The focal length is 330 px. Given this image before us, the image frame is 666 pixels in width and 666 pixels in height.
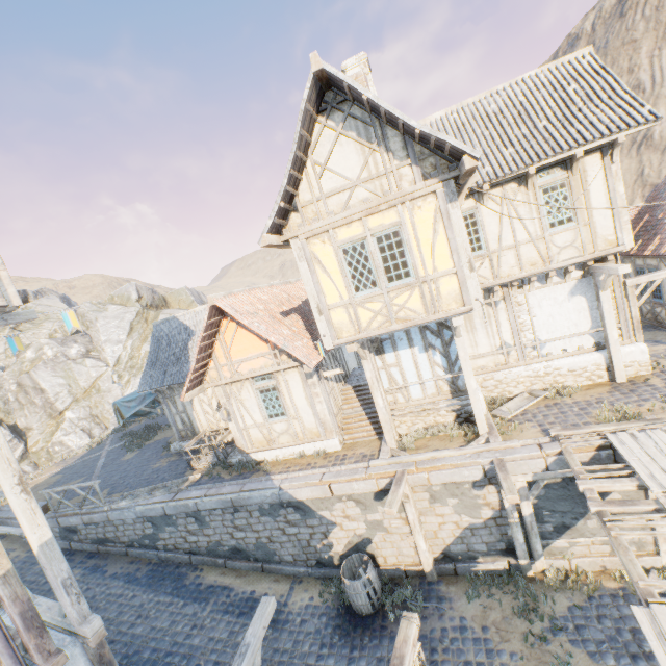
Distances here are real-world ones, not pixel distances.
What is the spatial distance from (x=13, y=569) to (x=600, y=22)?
105 m

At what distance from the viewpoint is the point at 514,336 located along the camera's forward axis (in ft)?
36.8

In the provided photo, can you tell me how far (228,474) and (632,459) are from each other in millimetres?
11918

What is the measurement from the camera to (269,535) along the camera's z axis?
11.0m

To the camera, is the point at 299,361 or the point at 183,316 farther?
the point at 183,316

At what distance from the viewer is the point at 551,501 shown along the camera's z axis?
27.7ft

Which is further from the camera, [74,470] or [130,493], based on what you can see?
[74,470]

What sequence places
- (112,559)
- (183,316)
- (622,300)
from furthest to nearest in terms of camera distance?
(183,316) → (112,559) → (622,300)

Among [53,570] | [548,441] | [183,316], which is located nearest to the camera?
[53,570]

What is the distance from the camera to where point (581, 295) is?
10500 millimetres

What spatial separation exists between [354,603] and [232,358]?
818 centimetres

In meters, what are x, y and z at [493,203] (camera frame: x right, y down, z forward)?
(4.83, -3.89, 10.01)

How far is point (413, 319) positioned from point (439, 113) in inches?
321

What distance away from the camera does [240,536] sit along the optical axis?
1128cm

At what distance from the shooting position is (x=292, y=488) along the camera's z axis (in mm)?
10266

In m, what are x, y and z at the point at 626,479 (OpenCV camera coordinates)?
(5.81, 2.89, 6.58)

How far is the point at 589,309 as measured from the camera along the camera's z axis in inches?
415

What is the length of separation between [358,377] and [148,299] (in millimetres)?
34703

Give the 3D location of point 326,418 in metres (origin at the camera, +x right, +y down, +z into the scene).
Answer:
(-0.24, 3.02, 11.70)

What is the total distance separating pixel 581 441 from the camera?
26.6 feet

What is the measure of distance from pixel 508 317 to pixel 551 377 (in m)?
2.40

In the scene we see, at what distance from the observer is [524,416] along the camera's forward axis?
10148 millimetres

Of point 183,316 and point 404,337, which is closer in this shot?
point 404,337
